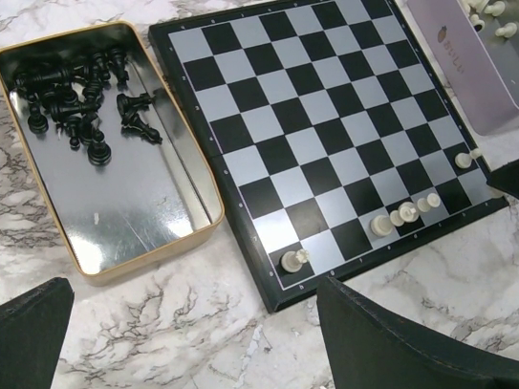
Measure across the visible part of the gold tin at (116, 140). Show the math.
True size ≈ 13.0 cm
Edges: (34, 175), (180, 113)
Size in the image = √((180 - 34)² + (175 - 113)²) = 159 px
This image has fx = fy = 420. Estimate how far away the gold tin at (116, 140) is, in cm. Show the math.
Depth = focal length × true size / size in the image = 420 × 13.0 / 159 = 34.3 cm
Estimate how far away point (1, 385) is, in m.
0.098
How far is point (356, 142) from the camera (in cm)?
39.5
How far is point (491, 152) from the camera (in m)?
0.451
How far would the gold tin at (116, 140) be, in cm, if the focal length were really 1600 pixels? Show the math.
Depth = focal length × true size / size in the image = 1600 × 13.0 / 159 = 130.8 cm
